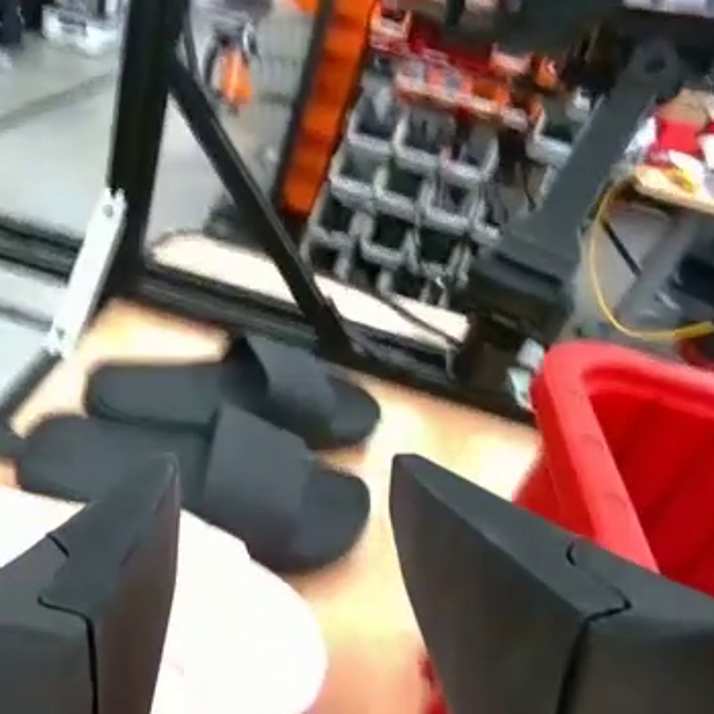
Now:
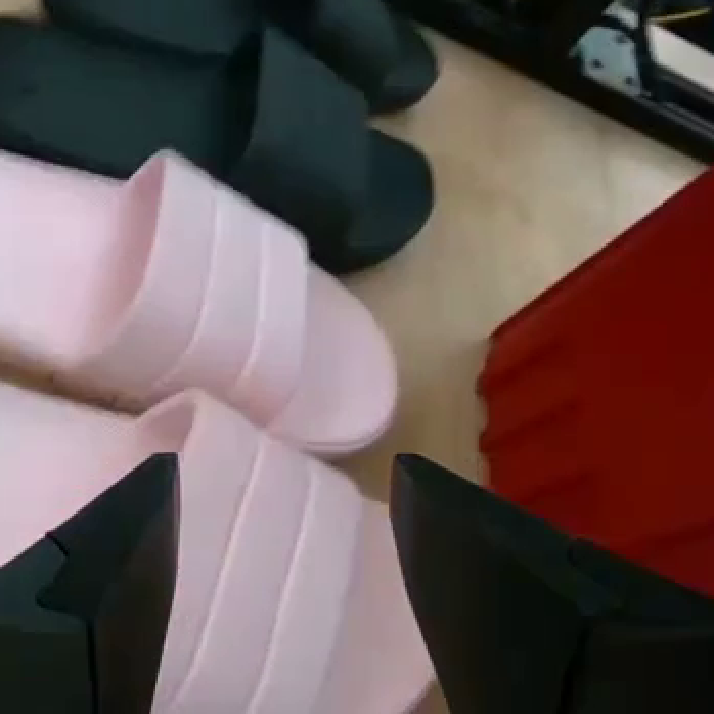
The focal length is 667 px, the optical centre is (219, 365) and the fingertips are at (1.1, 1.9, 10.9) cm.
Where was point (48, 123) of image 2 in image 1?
[75, 476]
